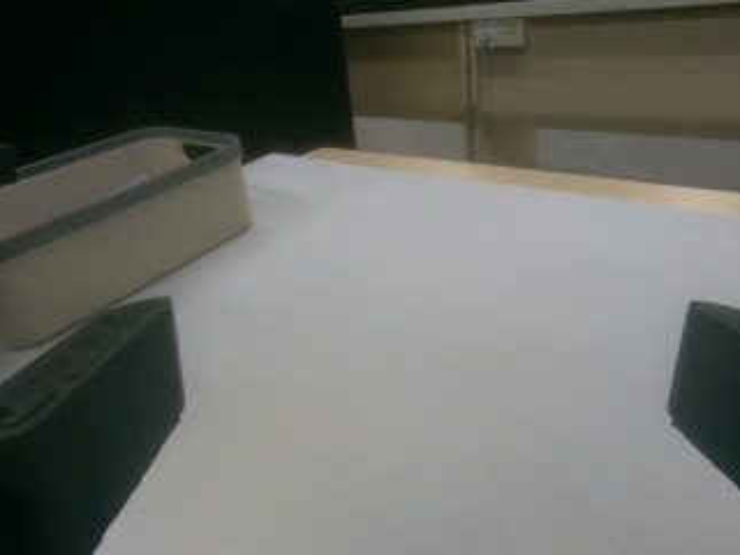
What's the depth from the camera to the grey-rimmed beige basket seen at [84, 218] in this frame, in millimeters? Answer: about 385 millimeters
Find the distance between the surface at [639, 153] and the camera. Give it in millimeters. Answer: about 2121 millimeters
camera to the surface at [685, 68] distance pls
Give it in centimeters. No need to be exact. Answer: about 144 centimeters
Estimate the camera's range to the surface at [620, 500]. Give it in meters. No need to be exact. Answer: about 0.22 meters
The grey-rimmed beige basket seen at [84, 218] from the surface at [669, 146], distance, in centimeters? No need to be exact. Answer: about 226 centimeters
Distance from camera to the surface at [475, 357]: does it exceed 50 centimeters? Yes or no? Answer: no
